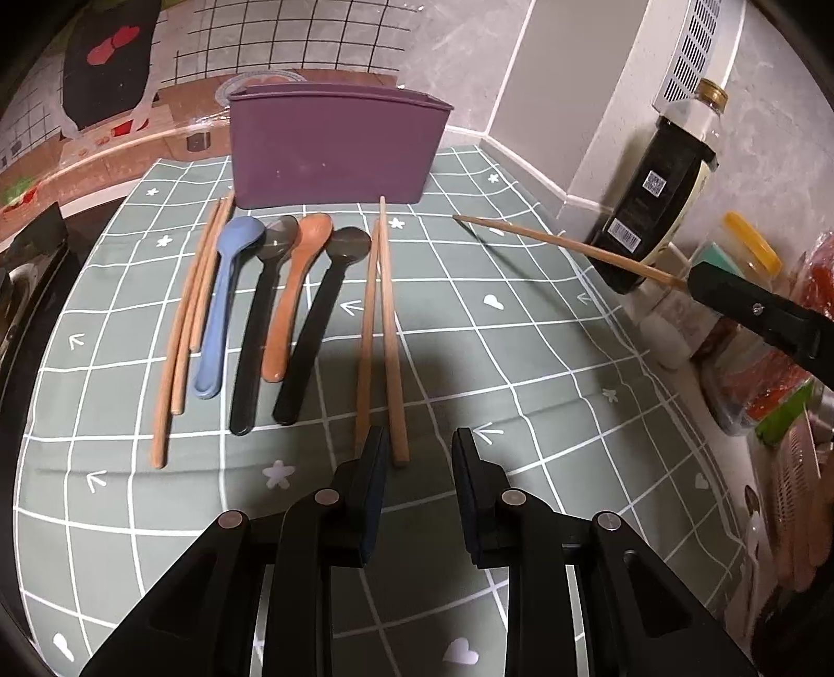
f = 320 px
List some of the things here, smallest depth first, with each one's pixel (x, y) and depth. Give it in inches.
- blue spoon: [241, 232]; 7.3 in
- purple plastic bin: [305, 142]; 8.0 in
- black spoon: [281, 236]; 8.2 in
- orange spoon: [315, 230]; 8.4 in
- black spoon: [346, 246]; 8.6 in

